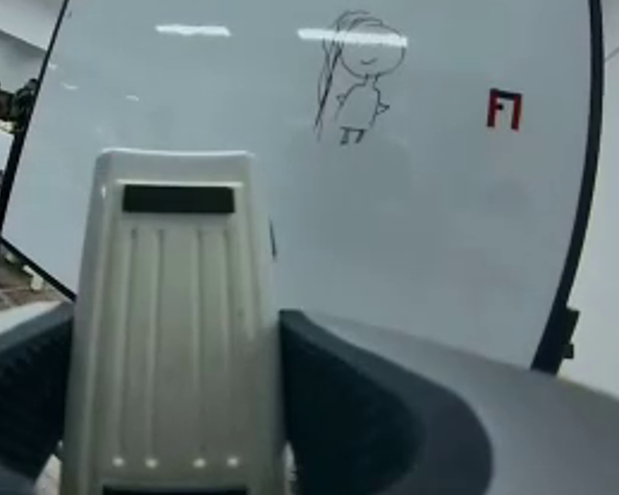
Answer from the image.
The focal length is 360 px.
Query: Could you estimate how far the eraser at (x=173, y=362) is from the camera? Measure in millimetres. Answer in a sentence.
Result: The distance between the lens and the eraser at (x=173, y=362) is 85mm.
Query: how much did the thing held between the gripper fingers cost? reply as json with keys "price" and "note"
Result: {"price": null, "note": "can't tell the price from a photo"}
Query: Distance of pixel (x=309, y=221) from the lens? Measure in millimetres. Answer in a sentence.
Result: The image puts pixel (x=309, y=221) at a depth of 585mm.
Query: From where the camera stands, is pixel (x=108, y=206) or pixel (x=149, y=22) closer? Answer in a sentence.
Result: Of pixel (x=108, y=206) and pixel (x=149, y=22), the one in front from the camera's view is pixel (x=108, y=206).
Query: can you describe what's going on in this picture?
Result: a gripper with dark fingers is holding a cream, ribbed object that looks like an eraser, in front of a big whiteboard with a dark frame. on the board there's a simple line drawing of a smiling long-haired figure, plus a small red and black mark to its right. some overhead lights reflect off the top of the board.
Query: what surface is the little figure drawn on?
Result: a whiteboard
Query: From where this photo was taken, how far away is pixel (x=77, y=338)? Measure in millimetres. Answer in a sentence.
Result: The z-distance from the camera to pixel (x=77, y=338) is 79mm.
